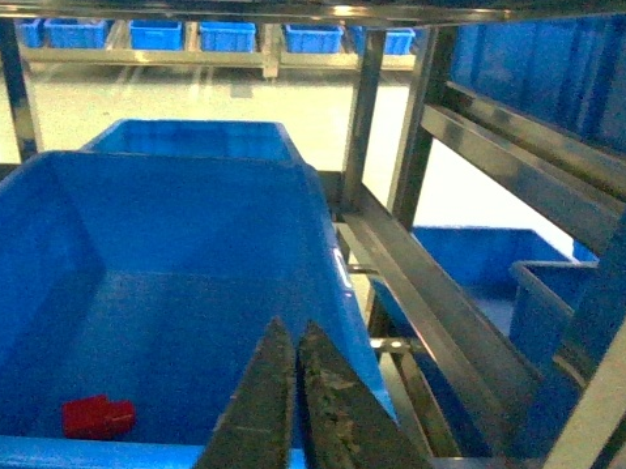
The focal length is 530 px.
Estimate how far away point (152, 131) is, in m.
1.020
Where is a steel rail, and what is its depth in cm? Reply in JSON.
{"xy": [430, 299], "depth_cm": 70.7}
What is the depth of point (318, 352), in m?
0.086
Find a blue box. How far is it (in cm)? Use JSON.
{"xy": [13, 286], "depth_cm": 52.6}
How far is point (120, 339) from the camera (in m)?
0.573
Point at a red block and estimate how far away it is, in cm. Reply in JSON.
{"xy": [97, 417], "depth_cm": 44.2}
